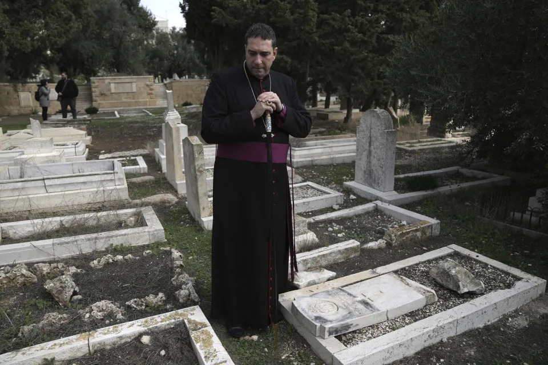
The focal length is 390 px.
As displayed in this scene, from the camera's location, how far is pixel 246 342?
3033 mm

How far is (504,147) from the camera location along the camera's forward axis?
715cm

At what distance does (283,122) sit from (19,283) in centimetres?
305

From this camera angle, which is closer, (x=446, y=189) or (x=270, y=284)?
(x=270, y=284)

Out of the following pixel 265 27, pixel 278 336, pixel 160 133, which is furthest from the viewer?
pixel 160 133

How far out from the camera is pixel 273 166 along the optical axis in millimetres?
2916

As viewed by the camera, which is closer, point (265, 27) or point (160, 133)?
point (265, 27)

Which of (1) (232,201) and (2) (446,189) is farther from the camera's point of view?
(2) (446,189)

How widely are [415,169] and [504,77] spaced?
363cm

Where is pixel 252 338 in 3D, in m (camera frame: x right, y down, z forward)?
(-0.17, 1.23, 3.08)

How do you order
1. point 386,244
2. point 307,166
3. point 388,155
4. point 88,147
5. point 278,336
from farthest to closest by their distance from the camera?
1. point 88,147
2. point 307,166
3. point 388,155
4. point 386,244
5. point 278,336

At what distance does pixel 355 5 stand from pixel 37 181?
37.2 feet

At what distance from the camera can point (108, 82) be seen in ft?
89.1

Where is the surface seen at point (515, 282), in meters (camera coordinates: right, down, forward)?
(2.36, 0.98, 3.81)

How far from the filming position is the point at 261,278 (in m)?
2.96

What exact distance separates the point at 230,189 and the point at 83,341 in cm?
150

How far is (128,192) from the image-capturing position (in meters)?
7.04

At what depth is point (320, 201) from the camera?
638cm

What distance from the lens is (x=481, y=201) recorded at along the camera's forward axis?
6.47 metres

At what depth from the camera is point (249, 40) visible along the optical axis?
2.62 meters

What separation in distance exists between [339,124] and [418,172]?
25.2 ft

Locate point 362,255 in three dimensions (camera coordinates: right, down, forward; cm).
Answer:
(106, 87, 466)

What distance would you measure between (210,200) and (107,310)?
2.93 m
